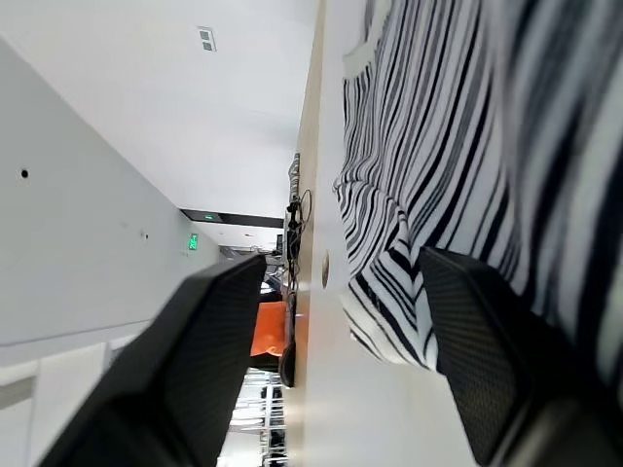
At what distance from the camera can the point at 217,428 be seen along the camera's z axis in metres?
0.068

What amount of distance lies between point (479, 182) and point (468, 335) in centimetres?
5.8

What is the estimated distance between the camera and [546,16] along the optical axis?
0.264ft

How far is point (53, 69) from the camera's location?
5.019 ft

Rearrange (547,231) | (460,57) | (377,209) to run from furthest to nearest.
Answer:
(377,209) > (460,57) > (547,231)

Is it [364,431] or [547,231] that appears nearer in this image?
[547,231]

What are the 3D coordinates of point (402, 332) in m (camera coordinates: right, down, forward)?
(0.036, 0.037, 0.133)

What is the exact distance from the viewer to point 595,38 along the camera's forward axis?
68 millimetres

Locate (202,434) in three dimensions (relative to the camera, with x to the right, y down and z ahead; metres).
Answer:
(-0.026, 0.040, 0.063)

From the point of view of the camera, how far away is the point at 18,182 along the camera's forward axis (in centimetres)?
169.1

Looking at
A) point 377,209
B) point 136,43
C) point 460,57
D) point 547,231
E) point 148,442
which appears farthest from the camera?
point 136,43

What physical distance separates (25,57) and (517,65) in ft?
7.501

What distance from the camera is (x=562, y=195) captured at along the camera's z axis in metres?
0.074

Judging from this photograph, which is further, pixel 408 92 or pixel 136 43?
pixel 136 43

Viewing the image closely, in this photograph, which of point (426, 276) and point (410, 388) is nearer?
point (426, 276)

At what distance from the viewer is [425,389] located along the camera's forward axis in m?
0.134

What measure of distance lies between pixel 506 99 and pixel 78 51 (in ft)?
6.648

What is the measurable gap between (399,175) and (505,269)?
0.257 feet

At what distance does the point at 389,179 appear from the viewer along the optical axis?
0.161 meters

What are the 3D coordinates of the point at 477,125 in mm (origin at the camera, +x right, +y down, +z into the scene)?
(54, -44, 104)

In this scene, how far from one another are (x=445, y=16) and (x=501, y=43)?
0.143 feet

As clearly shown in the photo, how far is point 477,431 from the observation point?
65 millimetres

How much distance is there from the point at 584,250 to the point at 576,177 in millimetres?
18
